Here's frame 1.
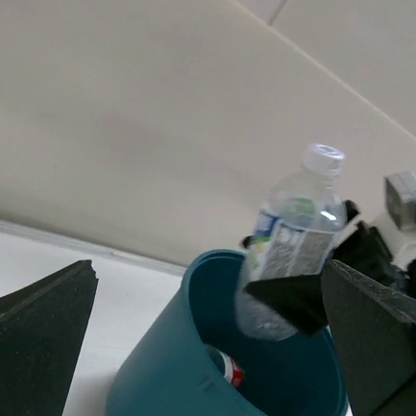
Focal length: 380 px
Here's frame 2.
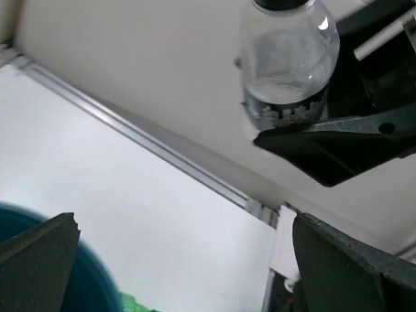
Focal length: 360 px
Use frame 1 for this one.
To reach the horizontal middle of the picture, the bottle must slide left.
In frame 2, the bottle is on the right.
